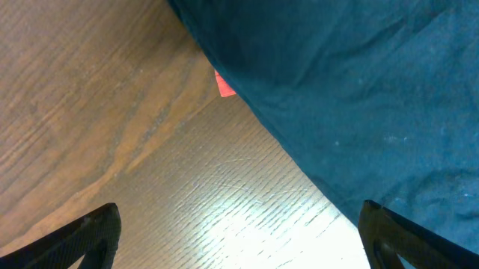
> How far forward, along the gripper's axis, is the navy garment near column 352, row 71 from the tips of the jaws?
5.3 in
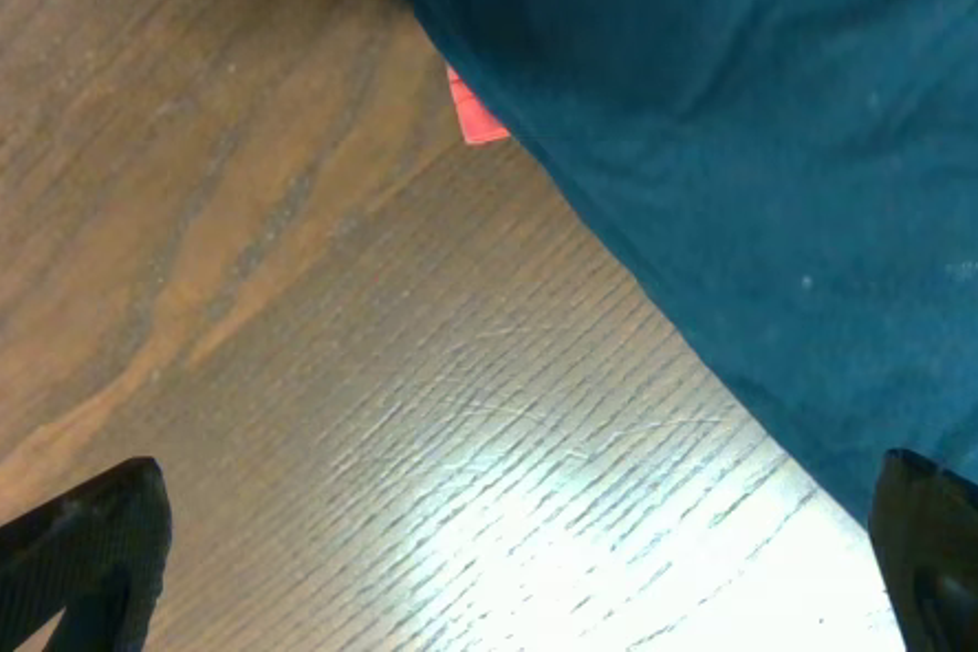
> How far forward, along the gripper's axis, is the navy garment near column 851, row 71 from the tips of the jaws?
5.3 in
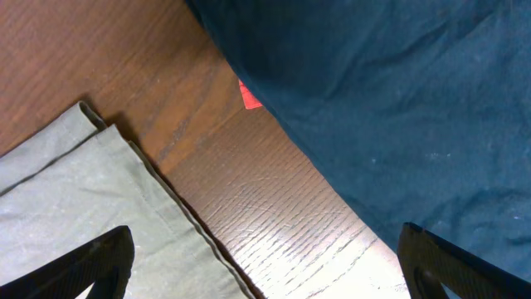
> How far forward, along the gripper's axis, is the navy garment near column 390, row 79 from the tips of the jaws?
5.3 in
